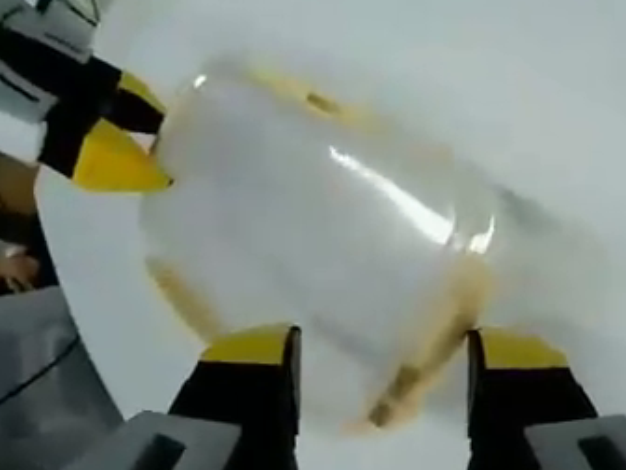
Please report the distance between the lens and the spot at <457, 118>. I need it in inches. 7.2 in
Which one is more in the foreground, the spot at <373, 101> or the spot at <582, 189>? the spot at <582, 189>
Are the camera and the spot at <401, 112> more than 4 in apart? yes
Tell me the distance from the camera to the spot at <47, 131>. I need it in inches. 5.5 in
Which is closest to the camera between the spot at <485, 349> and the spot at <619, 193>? the spot at <485, 349>
